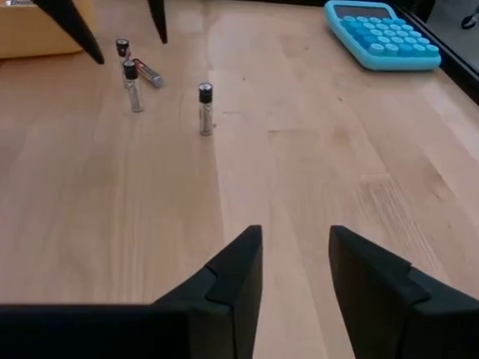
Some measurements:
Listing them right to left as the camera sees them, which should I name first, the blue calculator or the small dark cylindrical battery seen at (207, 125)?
the blue calculator
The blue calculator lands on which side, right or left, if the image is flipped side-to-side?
left
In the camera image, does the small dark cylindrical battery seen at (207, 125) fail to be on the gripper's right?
yes
